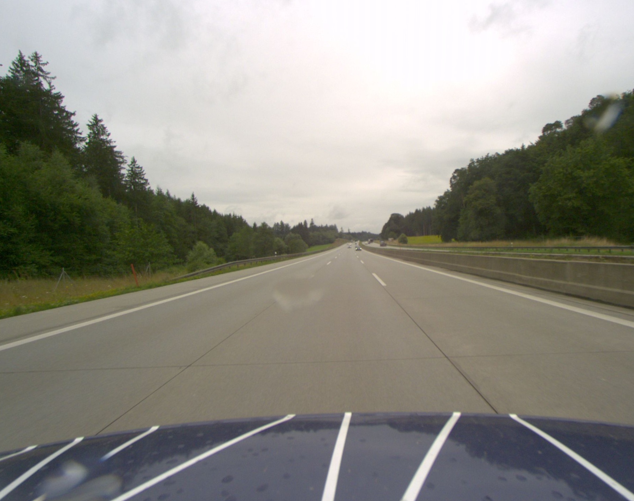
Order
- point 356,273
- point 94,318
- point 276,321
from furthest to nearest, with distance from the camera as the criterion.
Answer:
point 356,273 → point 94,318 → point 276,321

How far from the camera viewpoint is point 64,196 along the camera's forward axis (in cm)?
3518

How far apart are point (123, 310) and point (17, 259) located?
27.8m

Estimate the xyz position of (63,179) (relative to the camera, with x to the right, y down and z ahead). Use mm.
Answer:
(-26137, -7414, 36777)

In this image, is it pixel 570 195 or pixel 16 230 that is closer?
pixel 16 230

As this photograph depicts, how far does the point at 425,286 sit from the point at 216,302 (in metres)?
7.72

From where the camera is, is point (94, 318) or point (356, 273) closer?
point (94, 318)

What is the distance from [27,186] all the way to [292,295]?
3297cm

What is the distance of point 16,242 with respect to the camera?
30238 mm

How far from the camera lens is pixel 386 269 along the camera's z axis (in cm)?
2188

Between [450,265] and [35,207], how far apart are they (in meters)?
36.5

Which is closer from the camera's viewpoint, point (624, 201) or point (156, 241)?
point (156, 241)

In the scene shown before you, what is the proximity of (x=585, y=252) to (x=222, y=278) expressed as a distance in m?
34.0

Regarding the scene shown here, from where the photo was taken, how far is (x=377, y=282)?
14.5 metres

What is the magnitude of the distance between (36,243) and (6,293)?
66.3 ft

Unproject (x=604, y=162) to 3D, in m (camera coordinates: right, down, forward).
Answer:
(38.69, -11.75, 39.39)

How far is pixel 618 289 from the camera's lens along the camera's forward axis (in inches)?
271

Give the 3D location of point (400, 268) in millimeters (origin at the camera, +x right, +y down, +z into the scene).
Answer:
(6084, 1290, 22241)

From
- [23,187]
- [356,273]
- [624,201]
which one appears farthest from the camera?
[624,201]

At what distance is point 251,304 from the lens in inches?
405

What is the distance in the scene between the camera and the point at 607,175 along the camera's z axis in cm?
4038

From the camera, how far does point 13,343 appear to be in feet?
23.1

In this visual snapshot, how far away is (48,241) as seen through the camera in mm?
35077
